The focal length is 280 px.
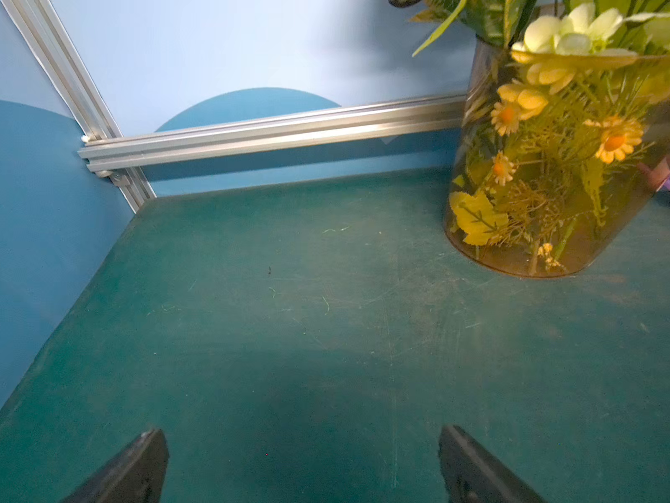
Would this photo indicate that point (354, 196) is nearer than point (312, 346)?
No

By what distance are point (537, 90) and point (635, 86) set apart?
1.59 inches

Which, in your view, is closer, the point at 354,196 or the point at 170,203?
the point at 354,196

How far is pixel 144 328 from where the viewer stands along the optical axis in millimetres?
263

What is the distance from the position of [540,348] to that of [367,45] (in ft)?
1.127

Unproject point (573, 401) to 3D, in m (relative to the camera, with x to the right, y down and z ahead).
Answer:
(0.162, 0.097, 0.206)

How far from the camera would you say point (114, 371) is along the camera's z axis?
0.233m

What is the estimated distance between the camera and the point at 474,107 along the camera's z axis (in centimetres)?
23.9

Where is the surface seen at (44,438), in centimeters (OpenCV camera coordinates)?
(-24.1, 14.3, 19.4)

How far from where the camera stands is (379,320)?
0.837 feet

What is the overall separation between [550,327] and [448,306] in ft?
0.247

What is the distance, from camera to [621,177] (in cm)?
20.8

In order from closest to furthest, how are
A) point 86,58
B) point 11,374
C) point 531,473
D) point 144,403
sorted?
point 531,473 < point 144,403 < point 11,374 < point 86,58

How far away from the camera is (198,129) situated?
1.219 feet

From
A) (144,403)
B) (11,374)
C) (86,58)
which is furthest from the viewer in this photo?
(86,58)

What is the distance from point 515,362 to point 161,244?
15.70 inches

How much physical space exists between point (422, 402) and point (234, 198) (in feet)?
1.127

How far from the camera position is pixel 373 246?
0.320 metres

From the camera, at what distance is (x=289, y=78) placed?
1.217ft

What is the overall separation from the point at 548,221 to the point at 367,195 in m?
0.198

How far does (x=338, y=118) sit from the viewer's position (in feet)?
1.170

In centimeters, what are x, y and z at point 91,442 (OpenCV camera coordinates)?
(-19.4, 14.2, 19.2)
